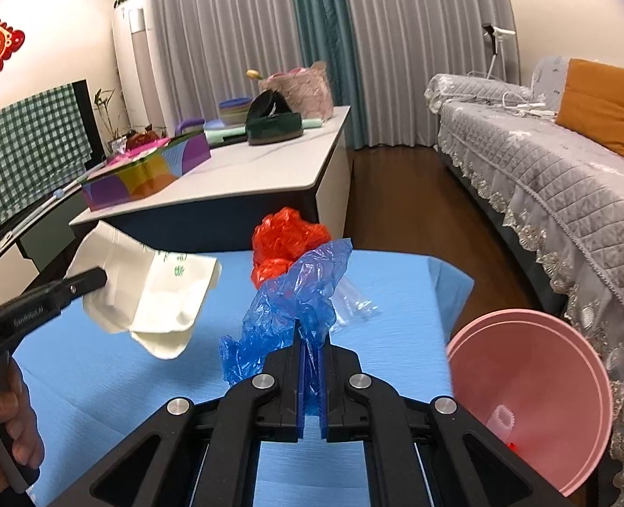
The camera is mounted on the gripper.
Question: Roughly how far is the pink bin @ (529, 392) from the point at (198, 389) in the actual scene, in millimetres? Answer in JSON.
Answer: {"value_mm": 450}

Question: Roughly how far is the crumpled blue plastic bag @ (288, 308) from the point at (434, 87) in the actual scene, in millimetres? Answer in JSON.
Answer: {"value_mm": 1734}

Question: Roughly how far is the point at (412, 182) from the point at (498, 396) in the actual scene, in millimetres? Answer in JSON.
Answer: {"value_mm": 1223}

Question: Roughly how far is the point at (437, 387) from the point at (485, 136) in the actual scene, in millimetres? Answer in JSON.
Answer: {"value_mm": 935}

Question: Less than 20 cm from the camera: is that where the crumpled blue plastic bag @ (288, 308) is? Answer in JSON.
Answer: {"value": true}

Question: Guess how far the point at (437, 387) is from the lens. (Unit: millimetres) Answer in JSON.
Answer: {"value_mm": 195}

